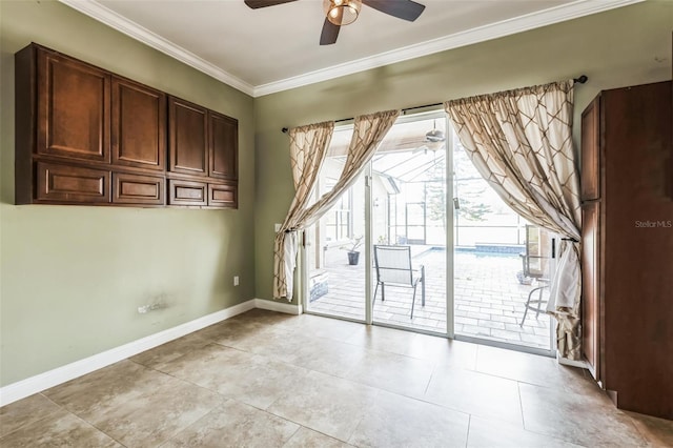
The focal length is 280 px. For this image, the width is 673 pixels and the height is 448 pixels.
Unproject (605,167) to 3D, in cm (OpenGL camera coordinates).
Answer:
(182, 38, -193)

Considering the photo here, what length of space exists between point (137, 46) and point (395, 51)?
102 inches

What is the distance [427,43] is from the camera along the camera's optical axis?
2.93m

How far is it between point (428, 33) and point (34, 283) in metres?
3.96

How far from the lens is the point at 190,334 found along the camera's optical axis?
3.16m

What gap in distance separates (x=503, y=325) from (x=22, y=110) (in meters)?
4.43

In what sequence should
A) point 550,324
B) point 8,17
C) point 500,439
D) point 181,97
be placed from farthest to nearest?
point 181,97
point 550,324
point 8,17
point 500,439

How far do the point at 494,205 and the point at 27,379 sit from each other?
4165 mm

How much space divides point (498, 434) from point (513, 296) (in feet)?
5.31

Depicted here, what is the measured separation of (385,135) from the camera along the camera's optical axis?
3.12 metres

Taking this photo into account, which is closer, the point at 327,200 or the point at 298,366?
the point at 298,366

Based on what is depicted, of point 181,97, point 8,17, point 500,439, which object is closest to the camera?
point 500,439

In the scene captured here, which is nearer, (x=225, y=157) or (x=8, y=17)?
(x=8, y=17)

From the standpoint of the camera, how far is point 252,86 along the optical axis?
397 cm

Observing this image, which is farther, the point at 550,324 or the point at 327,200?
the point at 327,200

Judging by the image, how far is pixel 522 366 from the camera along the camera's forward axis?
2441 mm

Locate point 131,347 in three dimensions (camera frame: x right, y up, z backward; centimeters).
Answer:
(-193, -116, -268)

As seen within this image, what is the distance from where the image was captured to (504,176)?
8.54 ft

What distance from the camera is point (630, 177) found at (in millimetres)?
1864

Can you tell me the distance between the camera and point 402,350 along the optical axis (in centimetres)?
274

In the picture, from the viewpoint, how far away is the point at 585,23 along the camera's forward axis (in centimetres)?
241

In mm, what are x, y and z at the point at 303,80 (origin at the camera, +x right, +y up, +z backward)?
(-426, 1847, -3664)

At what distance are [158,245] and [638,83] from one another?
4.48m
